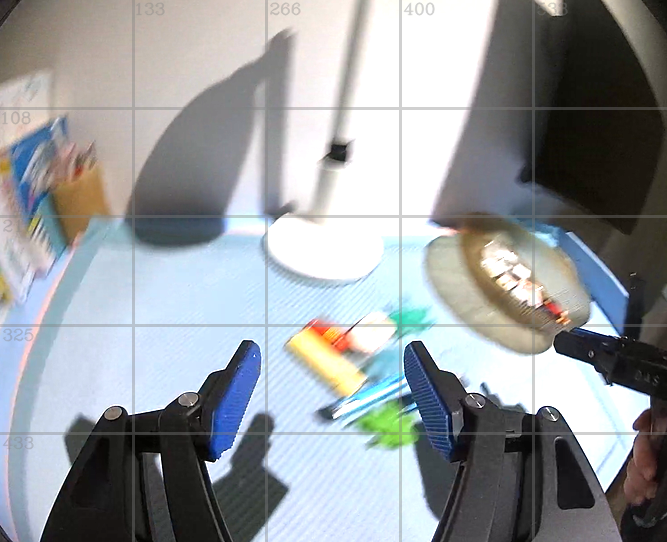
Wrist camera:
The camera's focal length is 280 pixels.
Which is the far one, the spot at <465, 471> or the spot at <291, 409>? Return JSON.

{"result": "spot at <291, 409>"}

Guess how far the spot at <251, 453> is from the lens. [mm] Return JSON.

{"result_mm": 172}

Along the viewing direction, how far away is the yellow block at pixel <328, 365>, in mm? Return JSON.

{"result_mm": 238}

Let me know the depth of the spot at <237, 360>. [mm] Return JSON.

{"result_mm": 97}

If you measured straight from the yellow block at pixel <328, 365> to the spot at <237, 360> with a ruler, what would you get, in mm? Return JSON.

{"result_mm": 153}

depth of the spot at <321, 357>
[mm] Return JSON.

{"result_mm": 243}

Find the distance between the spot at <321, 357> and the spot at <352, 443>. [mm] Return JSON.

{"result_mm": 83}

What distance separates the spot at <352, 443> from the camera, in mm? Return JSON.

{"result_mm": 193}

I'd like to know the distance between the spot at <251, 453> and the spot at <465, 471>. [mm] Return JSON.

{"result_mm": 183}

